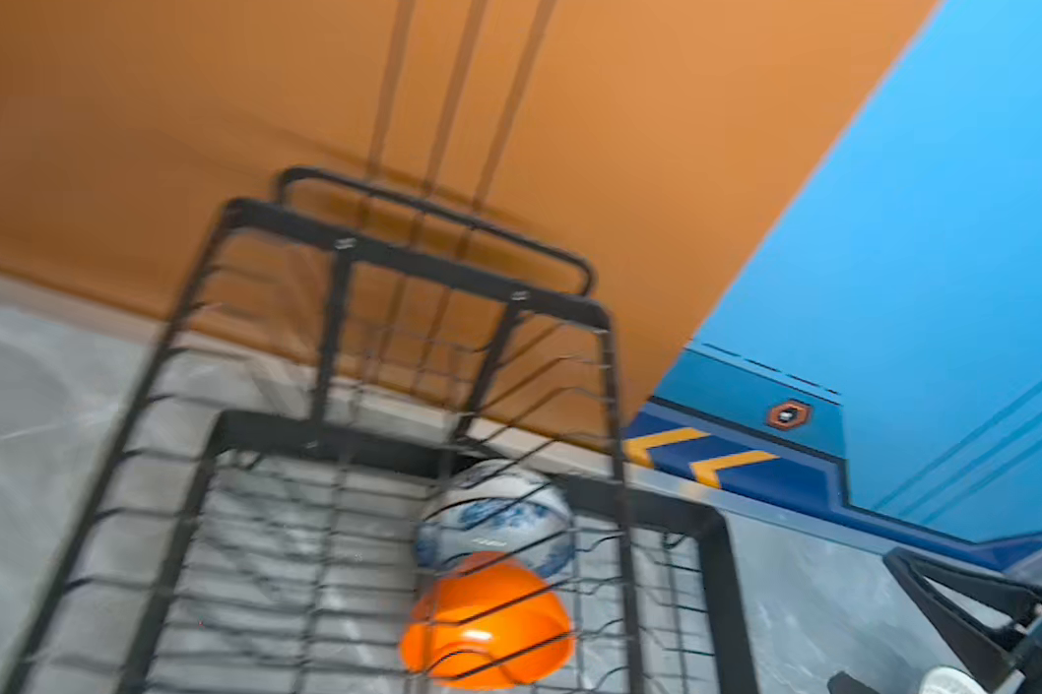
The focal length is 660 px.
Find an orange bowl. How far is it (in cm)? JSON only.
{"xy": [488, 631], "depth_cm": 43.5}
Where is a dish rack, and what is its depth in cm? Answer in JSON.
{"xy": [384, 344], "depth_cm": 57.7}
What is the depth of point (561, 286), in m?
0.529
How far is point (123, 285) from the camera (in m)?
0.533
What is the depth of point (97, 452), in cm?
46.1
